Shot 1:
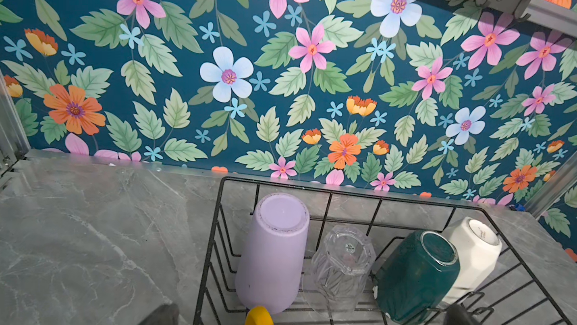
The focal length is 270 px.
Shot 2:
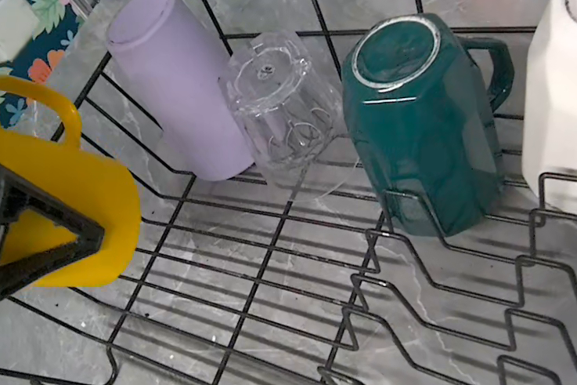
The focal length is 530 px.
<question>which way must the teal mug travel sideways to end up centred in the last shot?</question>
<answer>left</answer>
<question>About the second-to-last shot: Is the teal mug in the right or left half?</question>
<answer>right</answer>
